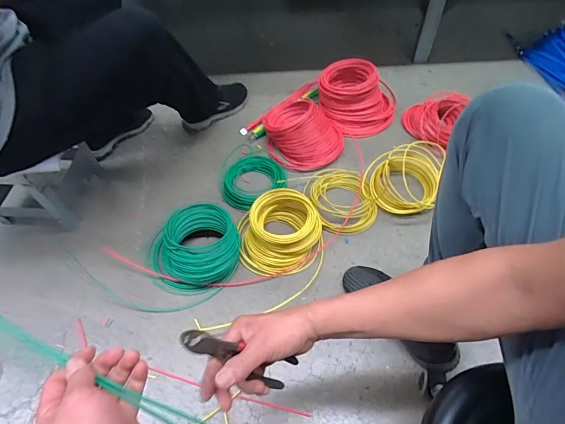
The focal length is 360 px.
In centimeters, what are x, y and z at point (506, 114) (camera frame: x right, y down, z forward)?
(27.7, -12.0, 44.9)

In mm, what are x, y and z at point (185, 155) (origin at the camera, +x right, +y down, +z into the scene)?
(-300, -174, 1127)

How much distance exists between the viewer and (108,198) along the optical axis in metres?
1.040

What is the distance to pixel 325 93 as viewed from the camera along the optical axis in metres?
1.156

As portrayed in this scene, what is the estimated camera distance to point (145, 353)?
2.584 ft

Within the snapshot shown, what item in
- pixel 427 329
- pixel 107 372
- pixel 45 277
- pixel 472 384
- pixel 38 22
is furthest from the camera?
pixel 45 277

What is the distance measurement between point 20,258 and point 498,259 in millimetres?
1054

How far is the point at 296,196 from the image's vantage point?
92.9cm

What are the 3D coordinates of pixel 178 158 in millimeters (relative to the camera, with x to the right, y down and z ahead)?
(-322, -165, 1121)

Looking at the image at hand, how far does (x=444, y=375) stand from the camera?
0.705m

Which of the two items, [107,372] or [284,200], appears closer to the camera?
[107,372]

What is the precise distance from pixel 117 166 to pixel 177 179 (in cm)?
19.2

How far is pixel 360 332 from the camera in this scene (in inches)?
17.05

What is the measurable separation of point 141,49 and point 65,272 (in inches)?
22.44

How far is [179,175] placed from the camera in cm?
108.7

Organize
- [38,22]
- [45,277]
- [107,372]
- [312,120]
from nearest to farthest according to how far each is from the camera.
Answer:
[107,372]
[38,22]
[45,277]
[312,120]

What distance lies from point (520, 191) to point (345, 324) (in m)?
0.274

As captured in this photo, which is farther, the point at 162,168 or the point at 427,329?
the point at 162,168

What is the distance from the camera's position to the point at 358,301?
43.1cm

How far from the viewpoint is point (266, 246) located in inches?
34.98

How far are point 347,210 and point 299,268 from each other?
0.203 metres

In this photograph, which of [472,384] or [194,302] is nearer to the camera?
[472,384]

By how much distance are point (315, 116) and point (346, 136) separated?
11.6cm
